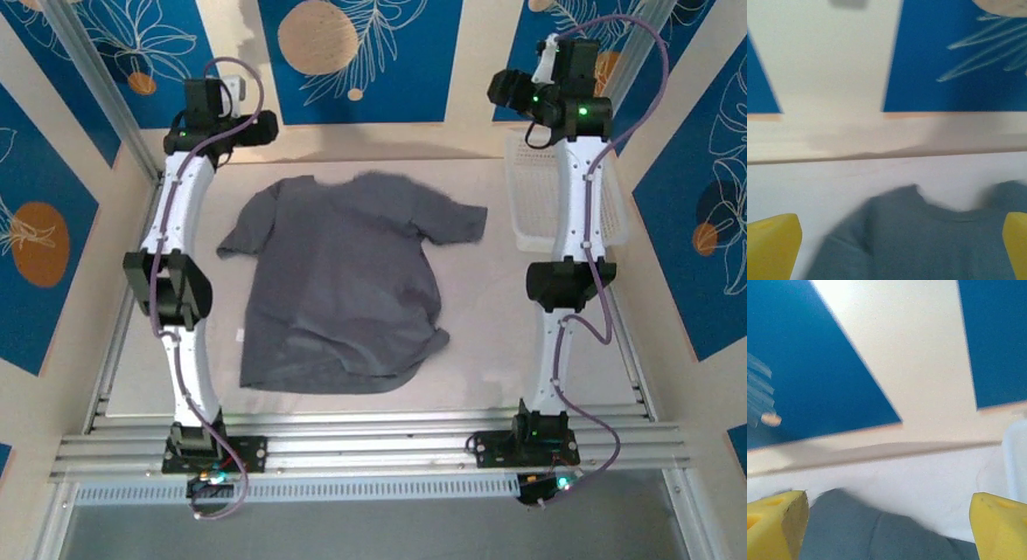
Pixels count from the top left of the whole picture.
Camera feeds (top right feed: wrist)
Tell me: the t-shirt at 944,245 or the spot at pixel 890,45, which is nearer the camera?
The spot at pixel 890,45

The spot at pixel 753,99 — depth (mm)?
256 mm

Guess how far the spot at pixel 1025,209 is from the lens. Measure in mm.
354 mm

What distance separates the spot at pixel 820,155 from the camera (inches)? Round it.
15 in

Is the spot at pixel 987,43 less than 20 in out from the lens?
Yes

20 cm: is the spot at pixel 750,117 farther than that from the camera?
Yes

